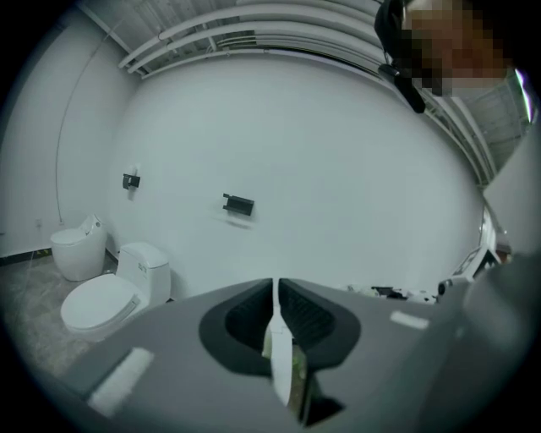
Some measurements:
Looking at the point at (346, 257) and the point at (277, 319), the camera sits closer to the point at (277, 319).
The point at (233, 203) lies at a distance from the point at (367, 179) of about 91 centimetres.
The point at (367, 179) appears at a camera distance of 74 centimetres.
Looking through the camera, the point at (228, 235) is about 82 centimetres away.
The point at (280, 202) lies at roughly 79 centimetres from the camera.
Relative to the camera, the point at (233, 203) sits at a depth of 77 centimetres.
